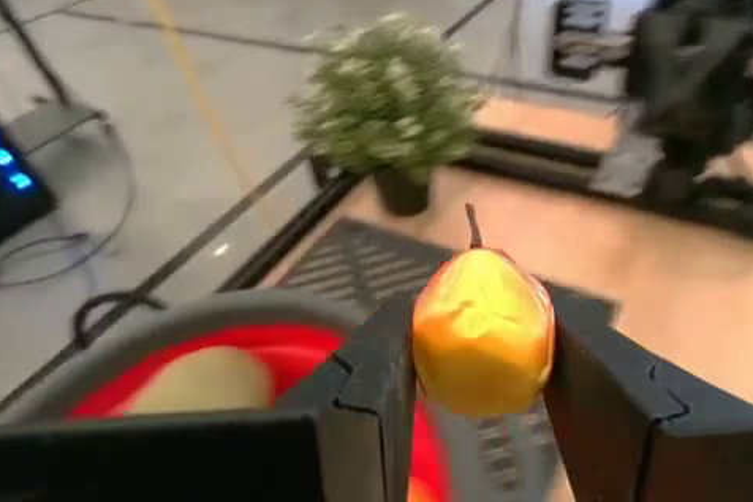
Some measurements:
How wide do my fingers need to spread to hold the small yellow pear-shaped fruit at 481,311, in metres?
Roughly 0.026 m
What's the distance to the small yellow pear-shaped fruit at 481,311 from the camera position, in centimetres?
Roughly 8.6 cm
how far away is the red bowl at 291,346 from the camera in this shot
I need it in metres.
Roughly 0.236 m
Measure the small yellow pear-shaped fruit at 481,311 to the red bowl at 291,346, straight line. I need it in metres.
Roughly 0.172 m
